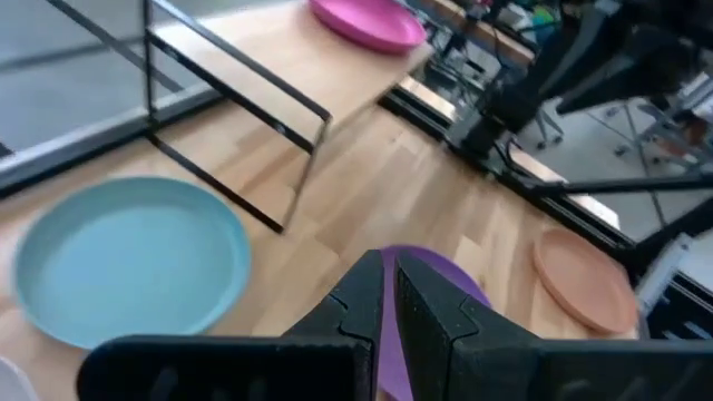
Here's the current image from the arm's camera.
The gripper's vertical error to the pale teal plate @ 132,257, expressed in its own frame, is 109 mm down.
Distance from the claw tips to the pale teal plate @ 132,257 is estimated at 324 mm.
